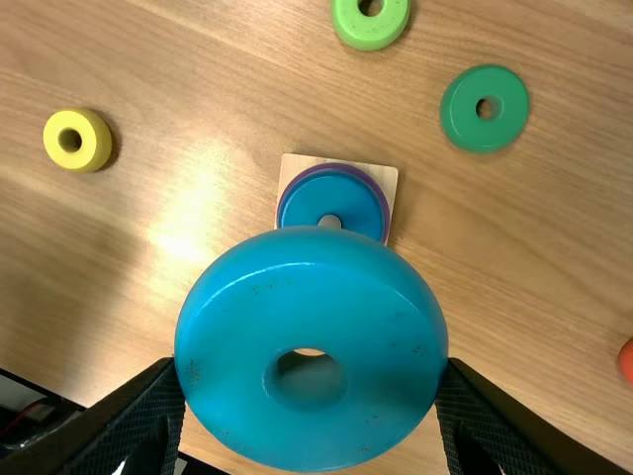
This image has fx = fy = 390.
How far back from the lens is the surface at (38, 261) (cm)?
roughly 32.9 cm
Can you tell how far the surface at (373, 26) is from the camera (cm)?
roughly 25.3 cm
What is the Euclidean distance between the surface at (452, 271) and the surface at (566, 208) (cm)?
roughly 9.4 cm
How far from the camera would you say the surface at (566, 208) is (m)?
roughly 0.282 m
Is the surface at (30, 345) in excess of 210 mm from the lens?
yes
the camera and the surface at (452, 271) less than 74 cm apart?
yes
